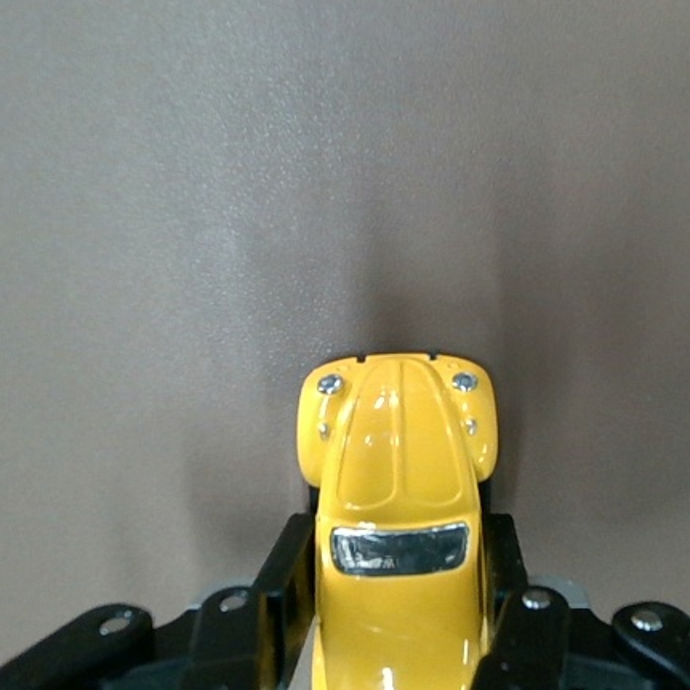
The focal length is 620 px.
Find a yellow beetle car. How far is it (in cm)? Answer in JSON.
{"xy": [396, 442], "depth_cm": 13.2}
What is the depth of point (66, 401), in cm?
15.3
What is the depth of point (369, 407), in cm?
13.4
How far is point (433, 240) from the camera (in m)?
0.154
